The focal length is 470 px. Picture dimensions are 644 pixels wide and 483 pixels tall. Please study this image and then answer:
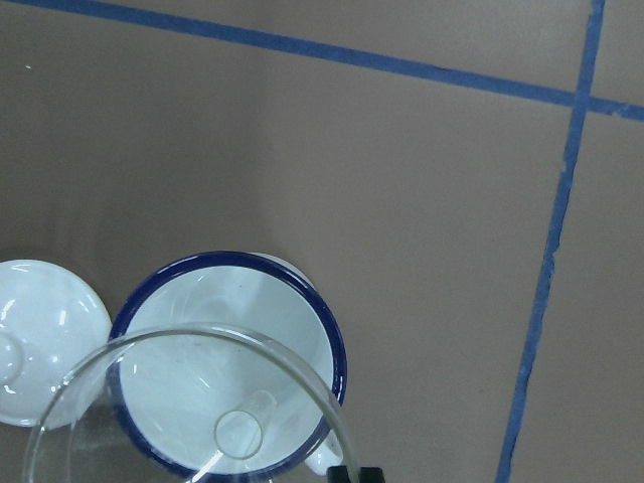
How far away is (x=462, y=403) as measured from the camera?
1.035 feet

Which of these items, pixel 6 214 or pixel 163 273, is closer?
pixel 163 273

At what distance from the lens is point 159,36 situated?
0.975 feet

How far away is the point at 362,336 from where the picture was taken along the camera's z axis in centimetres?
31.1

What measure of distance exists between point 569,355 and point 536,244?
0.079m

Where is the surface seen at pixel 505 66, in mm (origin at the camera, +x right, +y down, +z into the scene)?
(119, -114, 302)

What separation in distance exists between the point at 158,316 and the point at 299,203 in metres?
0.123

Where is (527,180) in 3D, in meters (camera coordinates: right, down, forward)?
(0.135, -0.041, 0.307)

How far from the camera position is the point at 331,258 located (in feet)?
1.010

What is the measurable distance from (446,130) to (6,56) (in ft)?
0.940

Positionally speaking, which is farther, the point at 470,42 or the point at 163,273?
the point at 470,42

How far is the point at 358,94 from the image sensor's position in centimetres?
30.2

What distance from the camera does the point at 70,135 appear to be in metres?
0.300

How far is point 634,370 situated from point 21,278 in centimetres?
40.7

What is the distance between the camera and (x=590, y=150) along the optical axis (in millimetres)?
306

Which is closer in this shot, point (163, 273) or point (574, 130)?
point (163, 273)

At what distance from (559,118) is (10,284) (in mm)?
369

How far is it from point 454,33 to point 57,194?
277 millimetres

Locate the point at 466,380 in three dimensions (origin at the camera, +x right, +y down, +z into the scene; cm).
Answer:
(9.7, 9.3, 31.5)

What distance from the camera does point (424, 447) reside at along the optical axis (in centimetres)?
31.6

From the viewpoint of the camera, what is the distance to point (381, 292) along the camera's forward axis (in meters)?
0.310
